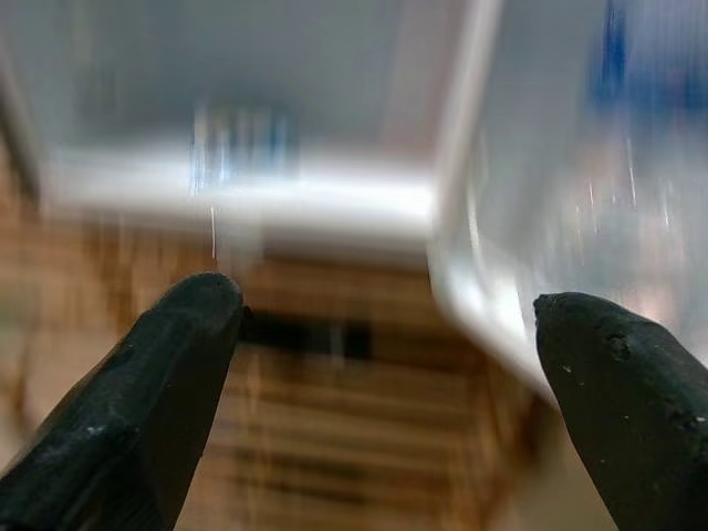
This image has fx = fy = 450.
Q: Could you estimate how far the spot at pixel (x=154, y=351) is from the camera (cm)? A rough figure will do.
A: 7 centimetres
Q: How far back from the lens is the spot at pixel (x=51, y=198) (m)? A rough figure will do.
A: 0.42 metres
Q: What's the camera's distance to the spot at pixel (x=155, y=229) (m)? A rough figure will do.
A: 0.43 metres
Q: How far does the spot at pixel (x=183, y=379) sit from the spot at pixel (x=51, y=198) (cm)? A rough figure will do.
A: 45 centimetres
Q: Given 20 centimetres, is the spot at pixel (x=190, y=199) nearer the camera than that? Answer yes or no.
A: No
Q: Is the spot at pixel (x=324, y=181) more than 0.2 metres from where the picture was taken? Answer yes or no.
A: Yes
